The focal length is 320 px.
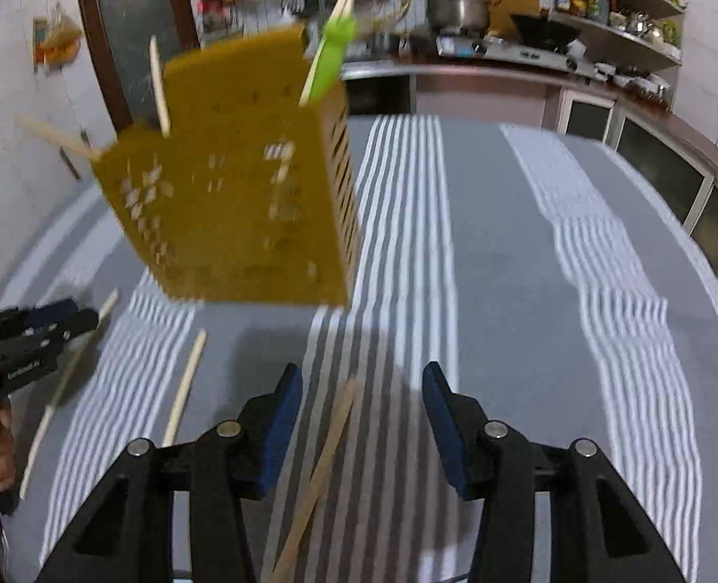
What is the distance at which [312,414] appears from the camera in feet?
0.509

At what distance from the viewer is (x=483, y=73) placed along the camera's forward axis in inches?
29.72

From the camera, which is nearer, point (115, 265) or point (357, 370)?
point (357, 370)

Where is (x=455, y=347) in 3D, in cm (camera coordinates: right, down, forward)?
(5.4, 3.2, 17.2)

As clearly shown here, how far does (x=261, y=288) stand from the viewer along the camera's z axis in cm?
19.4

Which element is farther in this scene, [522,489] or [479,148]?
[479,148]

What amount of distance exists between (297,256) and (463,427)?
0.408 feet

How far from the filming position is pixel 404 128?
370 millimetres

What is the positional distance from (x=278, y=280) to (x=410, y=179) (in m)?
0.173

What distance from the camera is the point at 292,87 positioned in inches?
6.42

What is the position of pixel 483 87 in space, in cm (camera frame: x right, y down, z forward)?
(41.7, -68.1, 83.3)

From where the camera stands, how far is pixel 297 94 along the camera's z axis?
0.545 feet

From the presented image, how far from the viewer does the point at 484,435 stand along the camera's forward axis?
0.242 ft

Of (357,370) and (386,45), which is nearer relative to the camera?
(357,370)

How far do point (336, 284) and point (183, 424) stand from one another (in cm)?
12.6

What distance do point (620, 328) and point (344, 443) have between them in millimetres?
190

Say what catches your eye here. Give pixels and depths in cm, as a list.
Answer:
- chopstick [316, 484]: 12.9 cm
- basket [236, 191]: 14.1 cm

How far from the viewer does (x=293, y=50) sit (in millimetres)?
144
